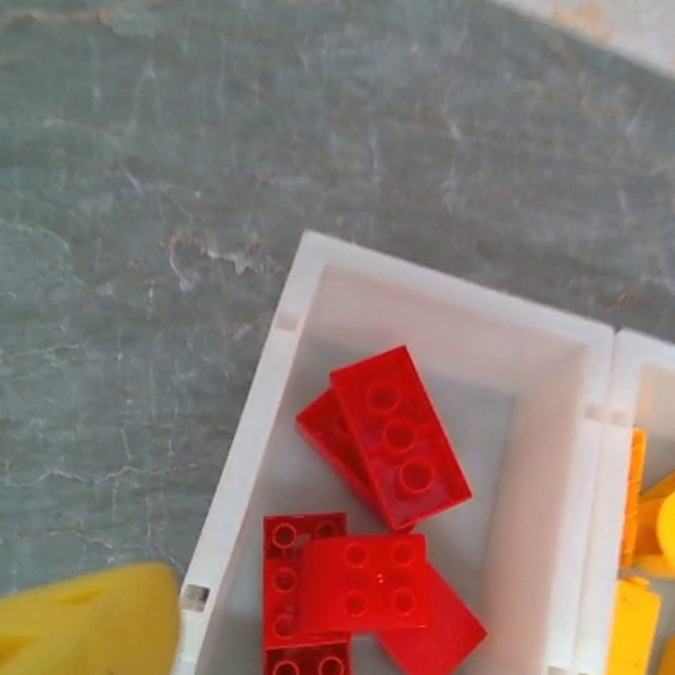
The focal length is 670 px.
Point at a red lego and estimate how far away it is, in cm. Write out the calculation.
Position in the image: (409, 455)
Edges: (368, 359), (431, 514)
Apparent size = sqrt((431 - 368)^2 + (514 - 359)^2) = 167 px
True size: about 6.2 cm
Depth = focal length * true size / apparent size = 670 * 6.2 / 167 = 24.9 cm
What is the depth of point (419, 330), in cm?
26.5
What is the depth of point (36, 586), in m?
0.248
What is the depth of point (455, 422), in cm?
30.2
